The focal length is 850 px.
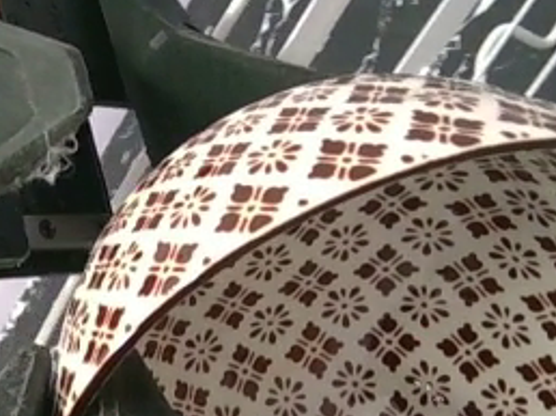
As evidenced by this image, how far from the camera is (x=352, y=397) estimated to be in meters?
0.188

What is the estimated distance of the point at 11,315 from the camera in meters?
0.724

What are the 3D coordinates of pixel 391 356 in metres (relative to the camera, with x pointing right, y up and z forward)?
(0.024, -0.032, 0.189)

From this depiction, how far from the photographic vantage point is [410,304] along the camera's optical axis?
0.184 metres

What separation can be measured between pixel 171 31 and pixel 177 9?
0.020 m

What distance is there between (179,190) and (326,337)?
7.8cm

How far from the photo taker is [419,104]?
11.5 cm

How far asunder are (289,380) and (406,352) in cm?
2.5

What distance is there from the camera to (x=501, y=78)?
0.408 m

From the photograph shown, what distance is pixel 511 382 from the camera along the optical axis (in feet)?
0.602

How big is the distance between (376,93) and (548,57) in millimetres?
295

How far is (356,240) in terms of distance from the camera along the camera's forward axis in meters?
0.176

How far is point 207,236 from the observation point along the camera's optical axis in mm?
106

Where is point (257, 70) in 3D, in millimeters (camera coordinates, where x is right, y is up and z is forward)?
(-6, 36, 226)

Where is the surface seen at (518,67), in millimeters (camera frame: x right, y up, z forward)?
(103, 61, 402)

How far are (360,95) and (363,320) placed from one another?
7.7cm

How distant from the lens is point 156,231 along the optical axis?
4.47 inches
